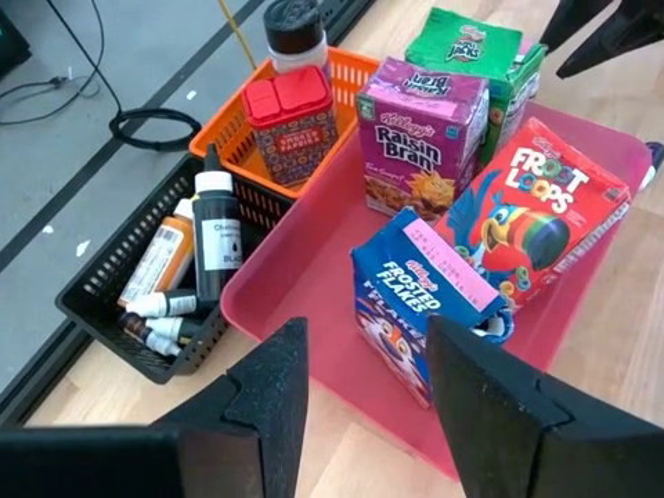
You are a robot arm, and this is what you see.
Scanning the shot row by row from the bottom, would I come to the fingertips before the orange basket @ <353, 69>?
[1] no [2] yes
2
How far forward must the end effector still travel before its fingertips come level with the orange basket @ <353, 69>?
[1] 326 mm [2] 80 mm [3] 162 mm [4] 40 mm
1
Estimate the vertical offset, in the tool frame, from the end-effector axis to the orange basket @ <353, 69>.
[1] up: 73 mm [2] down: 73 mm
1
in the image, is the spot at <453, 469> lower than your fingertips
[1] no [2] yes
2
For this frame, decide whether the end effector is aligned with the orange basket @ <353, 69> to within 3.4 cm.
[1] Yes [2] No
2
